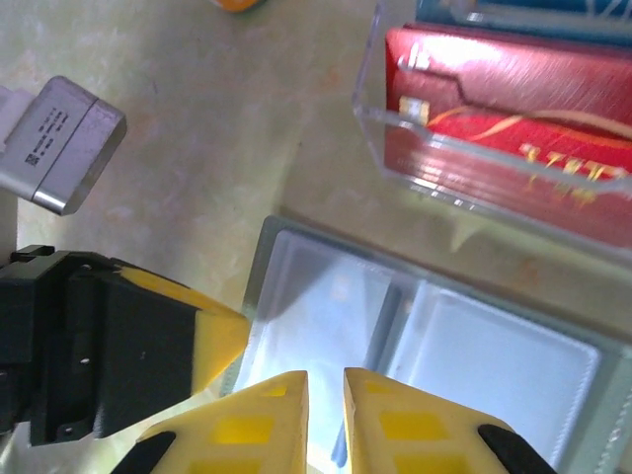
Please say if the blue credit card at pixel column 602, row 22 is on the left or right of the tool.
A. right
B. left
A. right
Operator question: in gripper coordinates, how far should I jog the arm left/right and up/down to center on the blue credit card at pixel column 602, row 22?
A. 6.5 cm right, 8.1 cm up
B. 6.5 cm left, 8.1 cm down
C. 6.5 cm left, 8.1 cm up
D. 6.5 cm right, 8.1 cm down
A. 6.5 cm right, 8.1 cm up
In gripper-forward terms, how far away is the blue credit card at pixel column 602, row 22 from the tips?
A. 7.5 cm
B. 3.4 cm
B. 3.4 cm
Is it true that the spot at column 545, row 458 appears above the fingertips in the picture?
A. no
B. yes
A. no
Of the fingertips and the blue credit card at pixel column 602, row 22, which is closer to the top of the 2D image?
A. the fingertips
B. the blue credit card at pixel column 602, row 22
B. the blue credit card at pixel column 602, row 22
